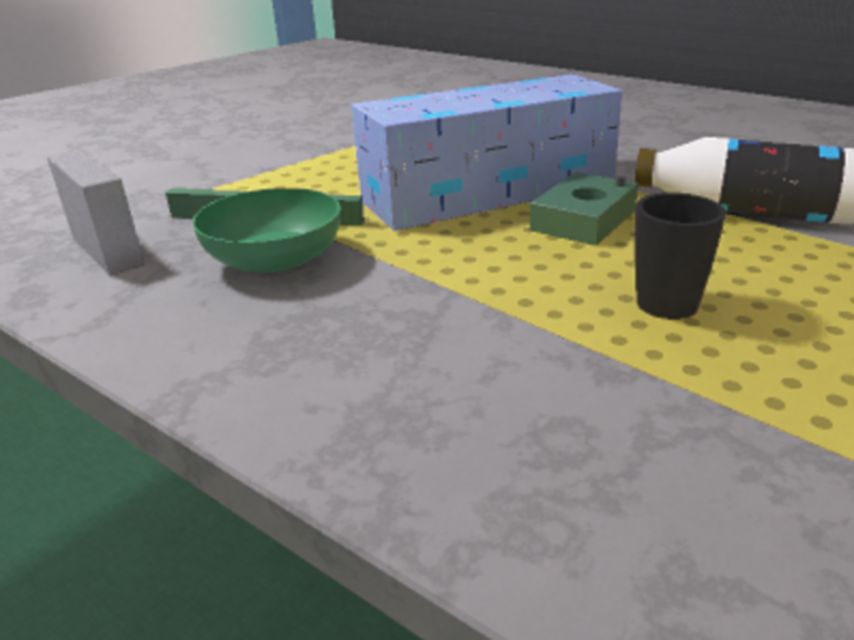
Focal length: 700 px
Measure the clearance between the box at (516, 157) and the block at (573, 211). About 1.0 cm
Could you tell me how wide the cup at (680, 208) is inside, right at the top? About 4.2 cm
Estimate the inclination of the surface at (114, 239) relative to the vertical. About 0 degrees
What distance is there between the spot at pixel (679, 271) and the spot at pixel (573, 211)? About 12.3 cm
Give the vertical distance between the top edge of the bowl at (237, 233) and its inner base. About 2.7 cm
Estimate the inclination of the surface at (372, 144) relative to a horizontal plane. About 90 degrees
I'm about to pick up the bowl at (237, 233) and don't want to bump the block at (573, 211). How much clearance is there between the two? About 13.4 cm
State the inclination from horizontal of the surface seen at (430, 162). About 90 degrees
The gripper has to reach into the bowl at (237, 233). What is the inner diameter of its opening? About 9.0 cm
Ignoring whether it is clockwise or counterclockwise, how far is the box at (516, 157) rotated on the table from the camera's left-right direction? About 25 degrees
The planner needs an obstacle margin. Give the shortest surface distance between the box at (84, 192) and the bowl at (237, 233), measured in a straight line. About 4.0 cm
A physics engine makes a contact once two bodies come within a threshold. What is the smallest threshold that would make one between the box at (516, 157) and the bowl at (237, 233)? About 4.1 cm
